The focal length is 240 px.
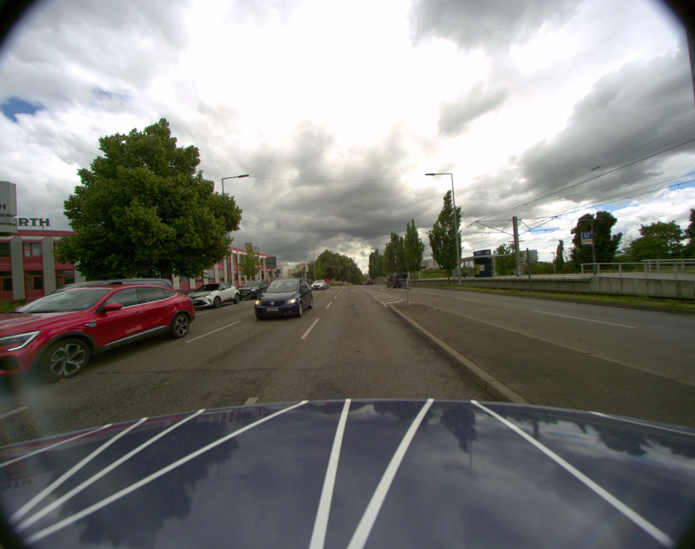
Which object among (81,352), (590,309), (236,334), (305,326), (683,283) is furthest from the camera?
(683,283)

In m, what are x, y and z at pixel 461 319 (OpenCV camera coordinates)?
(3.70, 1.39, 8.02)

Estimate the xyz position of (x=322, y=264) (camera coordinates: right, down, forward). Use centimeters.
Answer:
(-809, -381, 7512)

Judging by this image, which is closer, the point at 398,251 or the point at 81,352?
the point at 81,352

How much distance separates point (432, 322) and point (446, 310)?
12.3ft

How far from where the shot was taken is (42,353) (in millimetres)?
3791

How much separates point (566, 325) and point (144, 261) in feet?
61.9

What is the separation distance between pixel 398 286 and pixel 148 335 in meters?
27.4

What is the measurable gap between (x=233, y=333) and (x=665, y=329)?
1209cm

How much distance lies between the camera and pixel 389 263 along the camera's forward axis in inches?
1901

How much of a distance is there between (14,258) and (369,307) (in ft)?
118

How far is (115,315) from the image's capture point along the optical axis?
4824 millimetres

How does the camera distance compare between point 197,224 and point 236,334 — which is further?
point 197,224

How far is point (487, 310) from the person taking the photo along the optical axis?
10519 millimetres

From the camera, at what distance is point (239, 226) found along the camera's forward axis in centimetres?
1834

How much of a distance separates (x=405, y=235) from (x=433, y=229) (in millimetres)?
16432

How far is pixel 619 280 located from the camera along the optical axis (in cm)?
1509

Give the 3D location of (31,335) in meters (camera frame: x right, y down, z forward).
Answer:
(-4.97, 0.92, 3.83)

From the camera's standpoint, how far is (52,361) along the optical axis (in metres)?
3.90

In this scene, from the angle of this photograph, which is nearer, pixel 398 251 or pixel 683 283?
pixel 683 283

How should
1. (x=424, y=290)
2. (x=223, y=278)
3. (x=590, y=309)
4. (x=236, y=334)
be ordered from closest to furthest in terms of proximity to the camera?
(x=236, y=334)
(x=590, y=309)
(x=424, y=290)
(x=223, y=278)

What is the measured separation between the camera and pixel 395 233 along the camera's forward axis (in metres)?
47.8

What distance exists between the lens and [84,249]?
12772 millimetres
